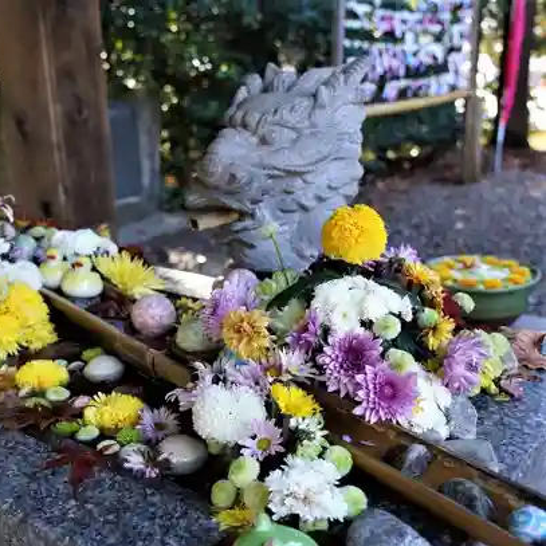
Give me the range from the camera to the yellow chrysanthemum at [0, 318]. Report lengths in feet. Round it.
~6 ft
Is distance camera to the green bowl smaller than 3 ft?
no
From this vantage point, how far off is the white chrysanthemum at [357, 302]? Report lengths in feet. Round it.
~4 ft
